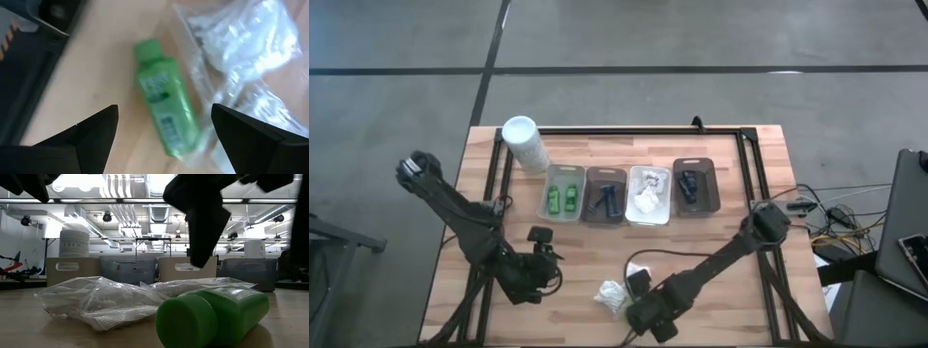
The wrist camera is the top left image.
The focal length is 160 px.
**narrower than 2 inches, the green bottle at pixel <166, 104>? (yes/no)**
yes

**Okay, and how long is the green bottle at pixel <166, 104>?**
3.8 inches

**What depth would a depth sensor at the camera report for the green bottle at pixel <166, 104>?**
4.9 inches

